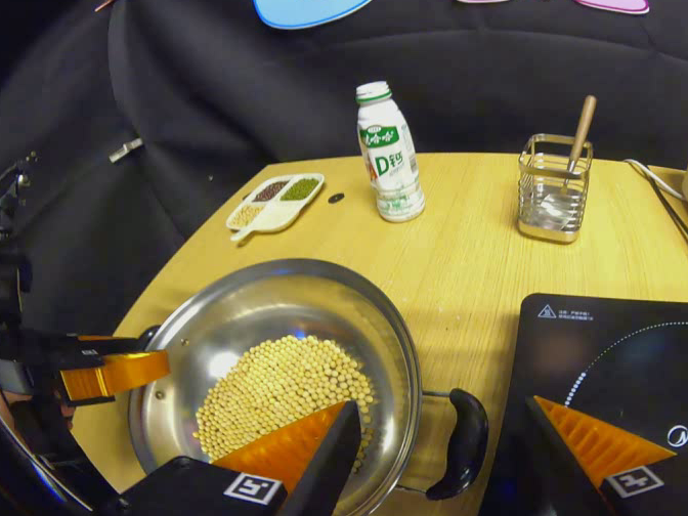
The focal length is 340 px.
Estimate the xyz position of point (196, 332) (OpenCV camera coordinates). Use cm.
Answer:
(-15.9, 8.3, 31.4)

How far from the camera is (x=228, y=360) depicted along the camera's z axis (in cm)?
31.1

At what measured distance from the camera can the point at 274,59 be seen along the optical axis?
595 millimetres

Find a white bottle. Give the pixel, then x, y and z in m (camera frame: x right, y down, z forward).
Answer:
(388, 155), at (0.048, -0.139, 0.375)

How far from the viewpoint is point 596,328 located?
0.184 meters

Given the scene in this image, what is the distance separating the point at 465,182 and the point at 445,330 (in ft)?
0.997

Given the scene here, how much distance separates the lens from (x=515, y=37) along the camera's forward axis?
43.2 centimetres

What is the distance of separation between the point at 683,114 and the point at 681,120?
0.018m

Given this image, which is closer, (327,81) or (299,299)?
(299,299)

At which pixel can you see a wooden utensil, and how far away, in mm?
(583,131), 290 mm

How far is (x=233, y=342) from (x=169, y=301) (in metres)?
0.244

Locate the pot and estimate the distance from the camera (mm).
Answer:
(261, 306), 324 mm

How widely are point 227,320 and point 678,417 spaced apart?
39.7cm

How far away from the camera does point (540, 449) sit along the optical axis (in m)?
0.090

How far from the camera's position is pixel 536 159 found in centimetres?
34.5

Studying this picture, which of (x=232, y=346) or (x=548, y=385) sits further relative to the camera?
(x=232, y=346)

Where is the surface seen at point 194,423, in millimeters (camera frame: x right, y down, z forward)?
(-162, 176, 265)

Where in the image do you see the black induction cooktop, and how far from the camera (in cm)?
(671, 379), 12.4 cm

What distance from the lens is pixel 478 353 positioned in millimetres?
261

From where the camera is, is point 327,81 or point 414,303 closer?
point 414,303

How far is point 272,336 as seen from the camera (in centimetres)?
31.6
